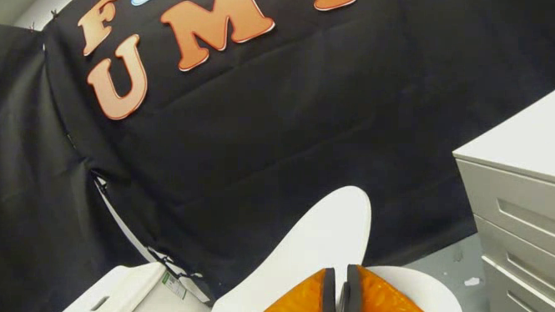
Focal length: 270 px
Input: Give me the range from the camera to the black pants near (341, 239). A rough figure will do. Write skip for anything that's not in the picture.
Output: skip
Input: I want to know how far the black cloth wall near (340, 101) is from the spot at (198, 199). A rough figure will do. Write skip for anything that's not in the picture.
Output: 74 cm.
